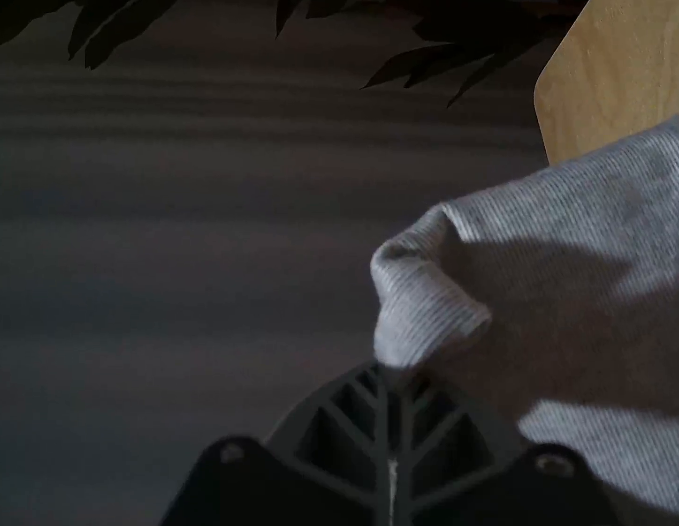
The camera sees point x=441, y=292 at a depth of 114 millimetres.
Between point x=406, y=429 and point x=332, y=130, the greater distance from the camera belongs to point x=332, y=130.
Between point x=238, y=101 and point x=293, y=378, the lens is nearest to point x=293, y=378.
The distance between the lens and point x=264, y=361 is 741 millimetres.
